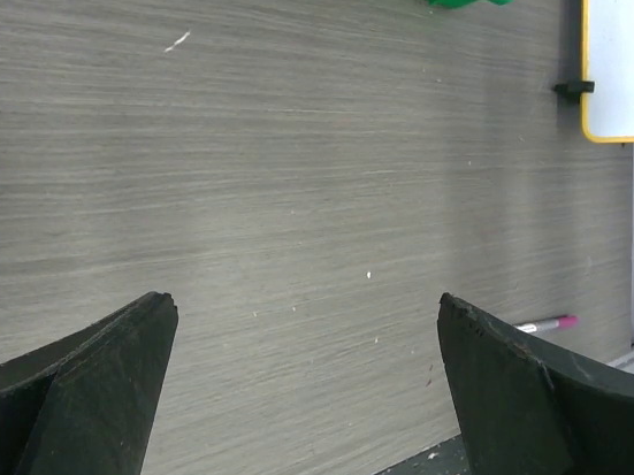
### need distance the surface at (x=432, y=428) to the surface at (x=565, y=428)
That's roughly 42.4 centimetres.

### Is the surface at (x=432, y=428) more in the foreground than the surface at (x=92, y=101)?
no

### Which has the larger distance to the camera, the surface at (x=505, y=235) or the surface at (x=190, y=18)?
The surface at (x=505, y=235) lies farther out.

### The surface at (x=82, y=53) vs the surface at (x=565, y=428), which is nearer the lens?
The surface at (x=565, y=428), it seems.

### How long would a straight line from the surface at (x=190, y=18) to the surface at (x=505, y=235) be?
Estimated: 39.1 centimetres.

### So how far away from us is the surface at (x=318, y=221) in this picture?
About 37.6 centimetres.

